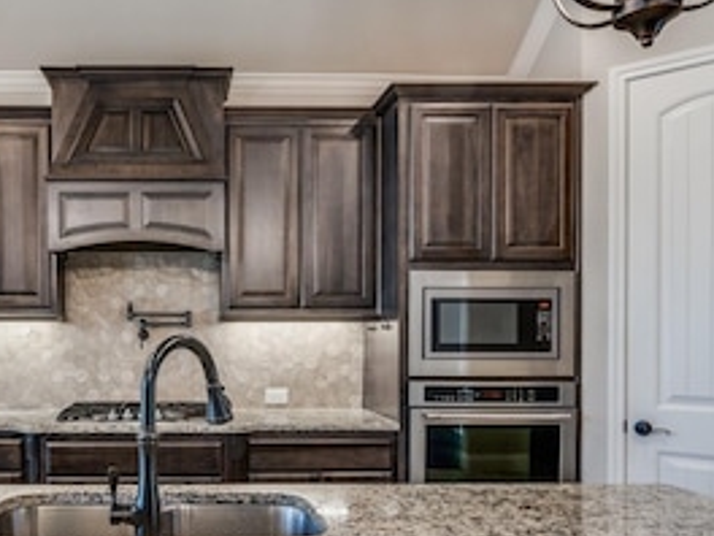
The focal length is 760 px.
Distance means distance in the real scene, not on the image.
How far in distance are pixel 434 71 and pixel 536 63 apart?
0.48m

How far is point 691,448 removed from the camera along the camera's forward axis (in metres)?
3.37

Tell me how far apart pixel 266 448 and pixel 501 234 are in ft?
4.50

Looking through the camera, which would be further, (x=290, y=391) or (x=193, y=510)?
(x=290, y=391)

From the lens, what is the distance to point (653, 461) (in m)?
3.42

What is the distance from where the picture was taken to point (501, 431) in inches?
134

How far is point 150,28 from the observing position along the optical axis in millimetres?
3671

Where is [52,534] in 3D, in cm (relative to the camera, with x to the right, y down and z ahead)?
(-72, 63, 164)

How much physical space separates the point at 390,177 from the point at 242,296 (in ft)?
2.83

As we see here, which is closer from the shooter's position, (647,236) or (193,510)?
(193,510)

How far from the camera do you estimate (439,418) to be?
3.35 meters

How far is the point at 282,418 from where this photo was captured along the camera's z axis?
3.62 metres

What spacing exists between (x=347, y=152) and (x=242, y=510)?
91.2 inches

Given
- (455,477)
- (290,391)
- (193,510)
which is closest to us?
(193,510)

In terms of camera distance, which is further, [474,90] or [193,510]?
[474,90]

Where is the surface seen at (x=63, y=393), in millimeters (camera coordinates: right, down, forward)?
(-1517, 647, 3679)

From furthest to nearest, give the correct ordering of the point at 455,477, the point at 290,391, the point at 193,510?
the point at 290,391 → the point at 455,477 → the point at 193,510

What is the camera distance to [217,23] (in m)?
3.74

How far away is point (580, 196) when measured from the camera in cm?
362

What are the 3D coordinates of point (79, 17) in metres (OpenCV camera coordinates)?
(-1.33, -1.19, 3.56)

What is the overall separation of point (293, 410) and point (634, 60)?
2.14m

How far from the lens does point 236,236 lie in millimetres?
3628

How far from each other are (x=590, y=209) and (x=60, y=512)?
2.70 metres
